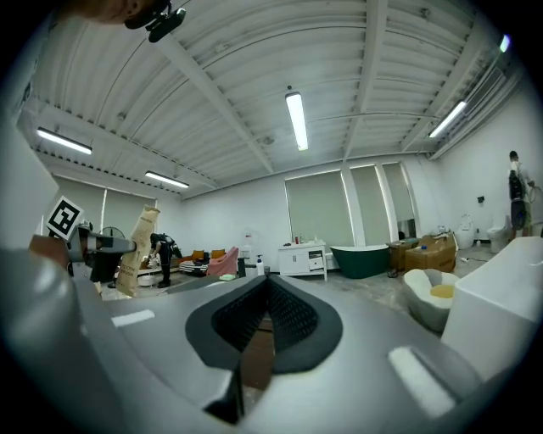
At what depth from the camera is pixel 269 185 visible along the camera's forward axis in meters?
3.512

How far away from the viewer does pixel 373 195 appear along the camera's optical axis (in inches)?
104.68

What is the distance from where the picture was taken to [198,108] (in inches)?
53.28

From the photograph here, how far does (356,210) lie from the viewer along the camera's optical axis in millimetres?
2678

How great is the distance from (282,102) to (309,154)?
5.243 feet

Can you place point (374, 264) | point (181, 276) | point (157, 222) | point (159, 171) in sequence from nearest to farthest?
point (374, 264), point (159, 171), point (181, 276), point (157, 222)

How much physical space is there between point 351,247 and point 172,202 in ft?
18.831

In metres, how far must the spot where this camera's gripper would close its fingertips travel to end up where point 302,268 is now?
2.655

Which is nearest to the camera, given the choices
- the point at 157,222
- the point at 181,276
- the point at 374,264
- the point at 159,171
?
the point at 374,264

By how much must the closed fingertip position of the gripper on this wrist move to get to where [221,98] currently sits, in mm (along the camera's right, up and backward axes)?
(-577, 1488, -1125)

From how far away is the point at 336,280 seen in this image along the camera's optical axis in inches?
84.04

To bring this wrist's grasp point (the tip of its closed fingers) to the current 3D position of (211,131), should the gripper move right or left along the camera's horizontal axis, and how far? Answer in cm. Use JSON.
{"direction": "left", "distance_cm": 95.0}

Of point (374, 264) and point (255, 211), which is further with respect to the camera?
point (255, 211)

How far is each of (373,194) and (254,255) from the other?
11.100 feet

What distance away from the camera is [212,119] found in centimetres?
159.4

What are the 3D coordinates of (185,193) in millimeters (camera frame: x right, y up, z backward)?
(-3122, 743, -4300)

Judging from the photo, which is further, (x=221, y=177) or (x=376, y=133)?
(x=221, y=177)

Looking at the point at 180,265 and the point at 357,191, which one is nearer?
the point at 357,191

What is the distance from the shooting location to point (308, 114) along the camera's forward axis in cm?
169.3

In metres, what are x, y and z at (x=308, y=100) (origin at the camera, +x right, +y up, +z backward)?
(0.565, 1.612, -1.434)

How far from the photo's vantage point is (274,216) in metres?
3.347

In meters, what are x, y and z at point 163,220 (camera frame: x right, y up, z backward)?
(-3.648, -0.255, -3.716)

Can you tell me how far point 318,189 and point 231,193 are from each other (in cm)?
253.7

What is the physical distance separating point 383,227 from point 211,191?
5091mm

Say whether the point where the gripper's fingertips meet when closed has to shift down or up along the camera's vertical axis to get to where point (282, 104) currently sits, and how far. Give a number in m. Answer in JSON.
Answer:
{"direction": "up", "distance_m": 1.614}

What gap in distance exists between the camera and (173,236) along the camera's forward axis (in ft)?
13.025

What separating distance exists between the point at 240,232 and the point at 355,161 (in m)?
3.677
